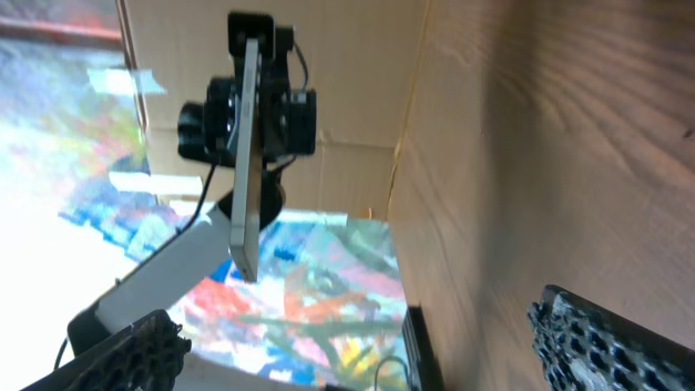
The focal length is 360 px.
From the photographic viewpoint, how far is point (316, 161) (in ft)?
2.914

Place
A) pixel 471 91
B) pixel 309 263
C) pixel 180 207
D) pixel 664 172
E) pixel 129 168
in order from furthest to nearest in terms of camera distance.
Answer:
pixel 309 263, pixel 180 207, pixel 129 168, pixel 471 91, pixel 664 172

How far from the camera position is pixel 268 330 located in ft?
3.781

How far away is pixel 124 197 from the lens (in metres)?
0.945

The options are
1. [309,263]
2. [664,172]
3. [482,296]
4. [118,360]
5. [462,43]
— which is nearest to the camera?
[118,360]

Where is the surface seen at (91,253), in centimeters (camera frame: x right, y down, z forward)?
(-76.1, 17.1, 104.9)

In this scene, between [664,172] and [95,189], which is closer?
[664,172]

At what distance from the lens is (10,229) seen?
98.7 centimetres

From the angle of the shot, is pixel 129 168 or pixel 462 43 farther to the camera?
pixel 129 168

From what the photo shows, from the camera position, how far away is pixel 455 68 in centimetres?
54.8

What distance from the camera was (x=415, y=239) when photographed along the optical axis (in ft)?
2.252

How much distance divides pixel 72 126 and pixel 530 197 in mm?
979

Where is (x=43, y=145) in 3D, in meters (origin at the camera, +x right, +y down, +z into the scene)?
(-0.745, -0.123, 0.862)

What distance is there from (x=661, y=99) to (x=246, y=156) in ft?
0.830

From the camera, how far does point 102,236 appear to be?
39.98 inches

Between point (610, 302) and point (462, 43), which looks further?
point (462, 43)

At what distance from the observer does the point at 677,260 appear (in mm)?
193

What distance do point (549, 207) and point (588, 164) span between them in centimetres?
5.2

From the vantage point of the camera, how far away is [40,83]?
781 millimetres

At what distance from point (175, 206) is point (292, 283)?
0.407 m

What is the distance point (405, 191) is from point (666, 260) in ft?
1.958

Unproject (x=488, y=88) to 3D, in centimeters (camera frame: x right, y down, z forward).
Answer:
(17.0, -13.0, 43.3)

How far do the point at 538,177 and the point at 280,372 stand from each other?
1010 millimetres
